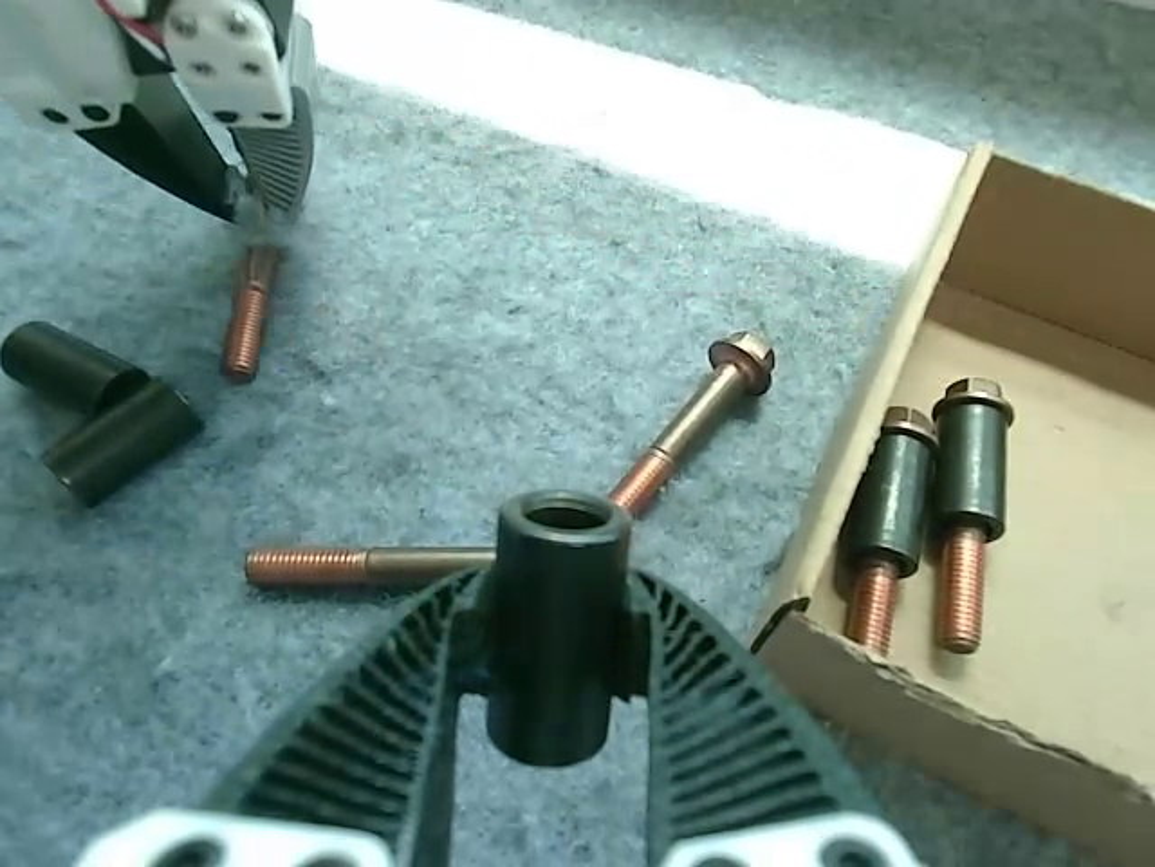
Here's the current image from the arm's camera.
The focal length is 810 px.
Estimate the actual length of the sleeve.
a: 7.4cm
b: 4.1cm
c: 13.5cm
b: 4.1cm
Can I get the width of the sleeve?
2.2cm
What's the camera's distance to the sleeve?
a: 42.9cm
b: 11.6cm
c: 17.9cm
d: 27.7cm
b: 11.6cm
